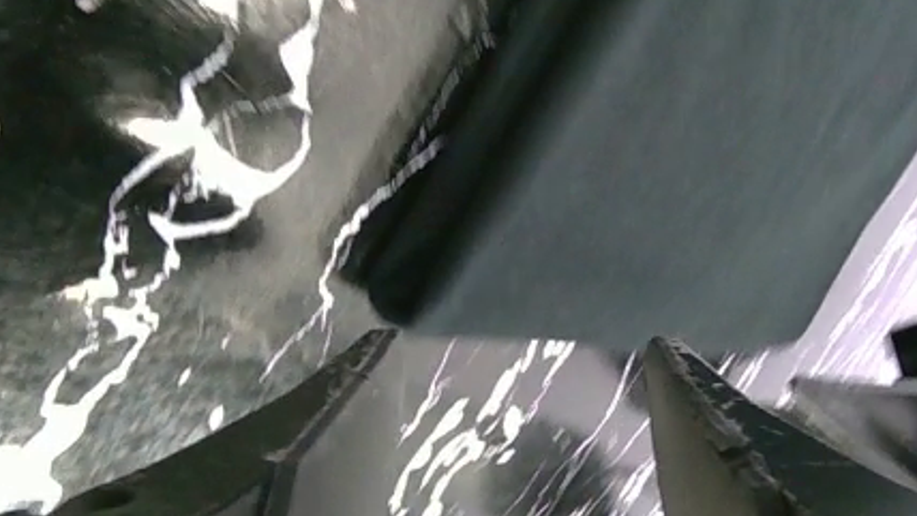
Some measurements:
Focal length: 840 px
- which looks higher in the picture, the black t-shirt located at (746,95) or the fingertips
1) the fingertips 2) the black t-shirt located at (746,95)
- 2) the black t-shirt located at (746,95)
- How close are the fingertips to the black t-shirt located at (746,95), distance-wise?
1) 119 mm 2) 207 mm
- 1) 119 mm
